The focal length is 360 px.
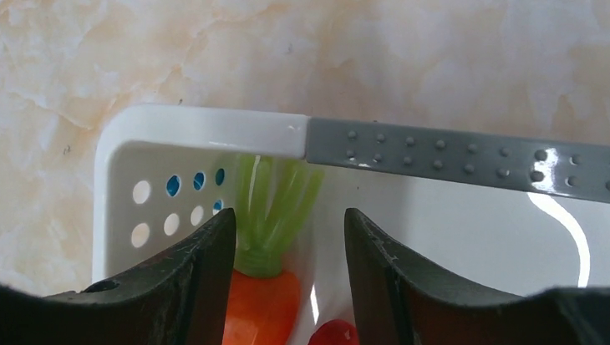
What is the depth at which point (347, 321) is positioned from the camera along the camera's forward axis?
17.7cm

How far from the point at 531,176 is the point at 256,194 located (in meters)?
0.105

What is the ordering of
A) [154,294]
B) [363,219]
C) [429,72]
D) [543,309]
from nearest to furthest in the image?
1. [543,309]
2. [154,294]
3. [363,219]
4. [429,72]

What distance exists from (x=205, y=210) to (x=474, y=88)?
124 mm

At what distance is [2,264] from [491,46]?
0.324 metres

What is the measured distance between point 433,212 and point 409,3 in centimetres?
9.1

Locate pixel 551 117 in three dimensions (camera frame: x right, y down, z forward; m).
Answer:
(0.098, -0.022, 0.144)

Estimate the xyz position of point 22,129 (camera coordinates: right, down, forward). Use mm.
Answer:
(-181, -28, 226)

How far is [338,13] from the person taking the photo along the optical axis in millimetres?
163

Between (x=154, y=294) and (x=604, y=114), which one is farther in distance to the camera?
(x=604, y=114)

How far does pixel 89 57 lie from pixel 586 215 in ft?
0.846

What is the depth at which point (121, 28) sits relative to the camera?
197 millimetres

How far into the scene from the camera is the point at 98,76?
8.06 inches

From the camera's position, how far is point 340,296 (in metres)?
0.177

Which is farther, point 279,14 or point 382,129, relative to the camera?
point 279,14

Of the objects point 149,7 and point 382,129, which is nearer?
point 382,129

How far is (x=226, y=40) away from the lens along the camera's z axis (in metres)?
0.180

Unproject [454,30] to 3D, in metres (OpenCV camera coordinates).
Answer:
(0.062, -0.060, 0.150)

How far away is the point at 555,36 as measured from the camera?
5.53 inches

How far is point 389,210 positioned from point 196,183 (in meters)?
0.086

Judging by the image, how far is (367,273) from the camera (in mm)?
104

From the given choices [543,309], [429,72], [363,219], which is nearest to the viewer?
[543,309]

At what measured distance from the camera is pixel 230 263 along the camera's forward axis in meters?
0.131
